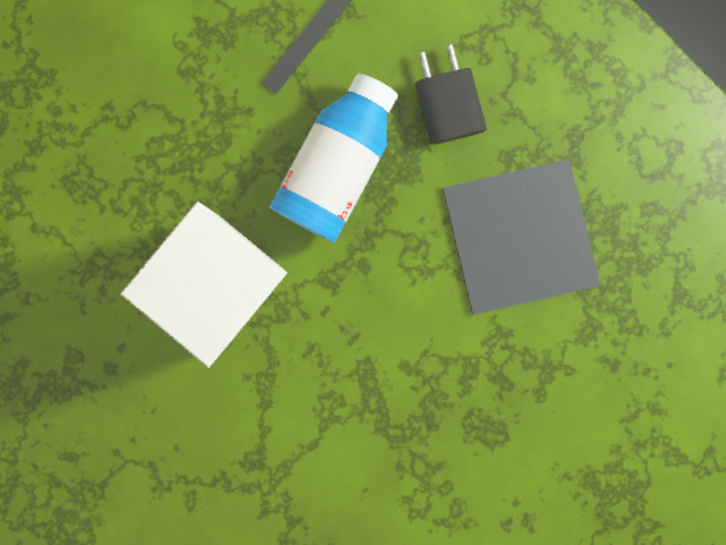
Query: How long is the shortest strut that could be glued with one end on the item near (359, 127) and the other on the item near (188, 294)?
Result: 2.5 centimetres
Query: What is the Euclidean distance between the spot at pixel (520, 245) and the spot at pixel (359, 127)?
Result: 13.8 centimetres
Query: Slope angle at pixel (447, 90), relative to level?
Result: 0°
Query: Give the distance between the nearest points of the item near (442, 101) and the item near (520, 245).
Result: 2.9 centimetres
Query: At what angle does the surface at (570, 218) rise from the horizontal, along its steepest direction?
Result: 0°
